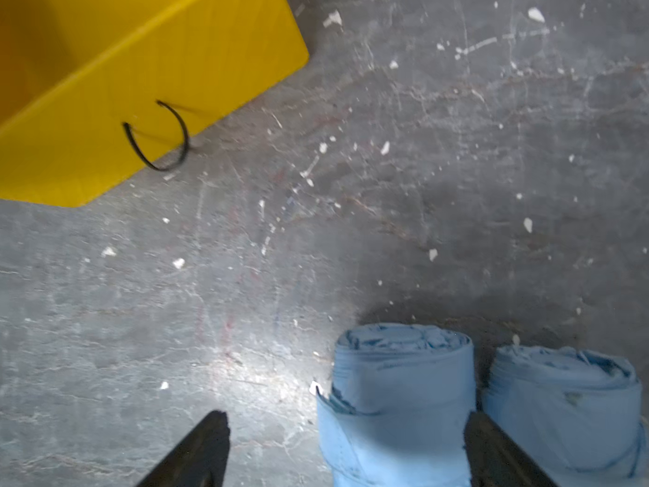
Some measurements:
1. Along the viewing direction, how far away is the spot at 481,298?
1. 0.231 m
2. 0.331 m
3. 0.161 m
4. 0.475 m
3. 0.161 m
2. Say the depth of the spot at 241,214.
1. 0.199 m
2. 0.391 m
1. 0.199 m
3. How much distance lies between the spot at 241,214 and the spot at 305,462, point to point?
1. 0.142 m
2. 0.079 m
1. 0.142 m
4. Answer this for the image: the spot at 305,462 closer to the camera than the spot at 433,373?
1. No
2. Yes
1. No
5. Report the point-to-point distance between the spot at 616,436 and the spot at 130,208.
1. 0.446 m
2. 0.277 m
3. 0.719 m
2. 0.277 m
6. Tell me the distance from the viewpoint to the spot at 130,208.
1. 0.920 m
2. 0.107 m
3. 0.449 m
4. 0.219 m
4. 0.219 m
